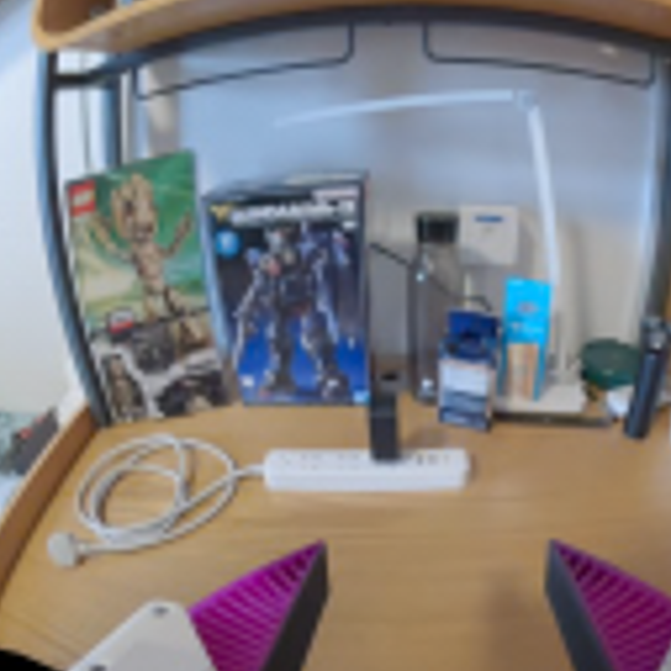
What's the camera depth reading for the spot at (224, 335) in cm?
Somewhere near 61.3 cm.

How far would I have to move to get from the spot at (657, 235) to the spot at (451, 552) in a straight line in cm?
Estimated: 57.7 cm.

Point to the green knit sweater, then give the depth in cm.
This photo doesn't show any green knit sweater.

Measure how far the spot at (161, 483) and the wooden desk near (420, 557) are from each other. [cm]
Roughly 32.6 cm.

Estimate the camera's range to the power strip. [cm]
About 48.4 cm from the camera.

